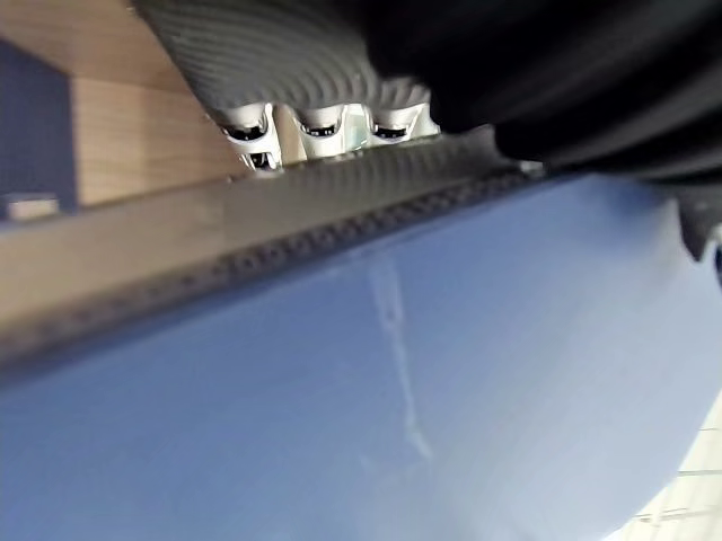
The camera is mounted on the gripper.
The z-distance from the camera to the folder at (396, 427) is 5.7 cm.
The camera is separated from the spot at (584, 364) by 8.8 cm.
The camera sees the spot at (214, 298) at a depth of 4.5 cm.
